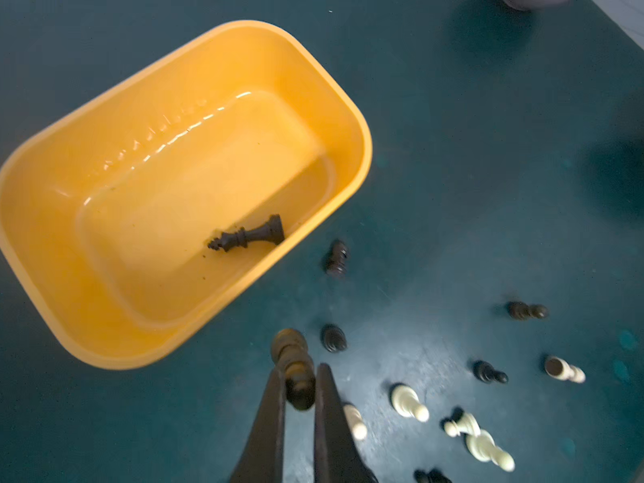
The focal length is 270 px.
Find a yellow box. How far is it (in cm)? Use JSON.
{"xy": [228, 138], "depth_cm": 25.6}
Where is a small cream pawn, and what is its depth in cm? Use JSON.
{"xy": [405, 403], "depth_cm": 21.1}
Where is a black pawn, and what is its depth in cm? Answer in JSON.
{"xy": [486, 373], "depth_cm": 22.7}
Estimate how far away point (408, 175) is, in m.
0.268
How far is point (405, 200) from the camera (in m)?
0.262
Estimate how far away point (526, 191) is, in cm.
27.5
